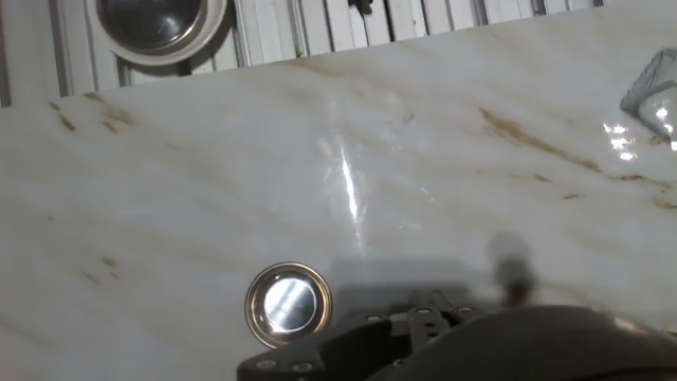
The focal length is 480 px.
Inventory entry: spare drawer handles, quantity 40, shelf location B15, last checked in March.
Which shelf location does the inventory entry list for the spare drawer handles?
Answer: The spare drawer handles are listed at shelf location B15.
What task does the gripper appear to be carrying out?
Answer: The gripper seems to be reaching for or handling a small metal bowl.
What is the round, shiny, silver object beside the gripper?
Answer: A small metal bowl
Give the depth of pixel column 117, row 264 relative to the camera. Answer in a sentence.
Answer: The distance between the lens and pixel column 117, row 264 is 13.7 inches.
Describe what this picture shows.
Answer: A dark gripper hovers over a glossy, pale marble-patterned surface with a small round metal bowl on it, next to a pale ribbed area holding another round item.
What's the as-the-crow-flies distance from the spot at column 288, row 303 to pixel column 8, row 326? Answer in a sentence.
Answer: A straight line from the spot at column 288, row 303 to pixel column 8, row 326 would be 8.0 inches long.
